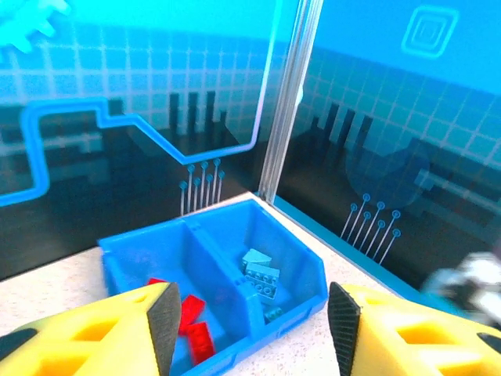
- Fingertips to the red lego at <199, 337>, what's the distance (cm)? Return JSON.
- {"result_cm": 41.7}
